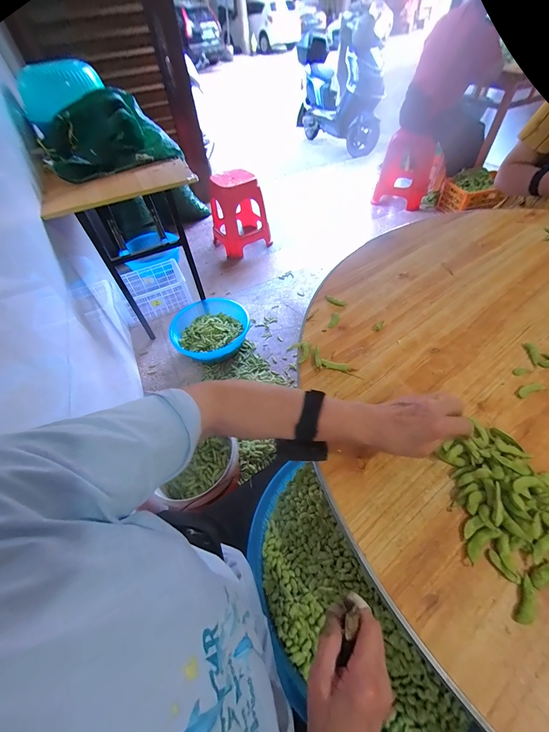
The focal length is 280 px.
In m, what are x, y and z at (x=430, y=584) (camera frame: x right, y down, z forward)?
(0.180, 0.251, 0.325)

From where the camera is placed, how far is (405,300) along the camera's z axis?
0.62 m

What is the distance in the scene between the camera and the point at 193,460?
0.98 m

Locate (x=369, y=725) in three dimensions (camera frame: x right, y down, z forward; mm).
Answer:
(79, 299, 236)

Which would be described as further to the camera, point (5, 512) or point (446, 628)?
point (446, 628)

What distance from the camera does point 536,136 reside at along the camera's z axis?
0.84 metres

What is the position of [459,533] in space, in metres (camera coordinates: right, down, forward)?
(0.231, 0.209, 0.353)

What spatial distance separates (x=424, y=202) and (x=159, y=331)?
235.0 centimetres

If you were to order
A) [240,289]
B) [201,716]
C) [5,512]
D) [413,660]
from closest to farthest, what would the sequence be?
[5,512] → [201,716] → [413,660] → [240,289]

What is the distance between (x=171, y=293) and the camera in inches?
69.64

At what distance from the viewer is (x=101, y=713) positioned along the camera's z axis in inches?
5.94

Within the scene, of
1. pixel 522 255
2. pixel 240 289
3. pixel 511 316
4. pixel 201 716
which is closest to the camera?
pixel 201 716

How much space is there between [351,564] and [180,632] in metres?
0.34

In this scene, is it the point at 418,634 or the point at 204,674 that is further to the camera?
the point at 418,634

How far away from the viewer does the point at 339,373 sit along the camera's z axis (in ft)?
1.68

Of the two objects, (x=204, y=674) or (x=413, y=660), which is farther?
(x=413, y=660)

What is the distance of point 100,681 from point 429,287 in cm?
74.9

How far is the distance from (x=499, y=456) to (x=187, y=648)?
0.42 metres

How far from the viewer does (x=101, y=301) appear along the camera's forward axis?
1865 mm

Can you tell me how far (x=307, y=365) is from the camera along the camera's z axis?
52.7 cm

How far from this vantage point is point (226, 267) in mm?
2094

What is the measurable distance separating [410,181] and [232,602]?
2.90 metres

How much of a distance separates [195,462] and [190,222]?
2099 millimetres
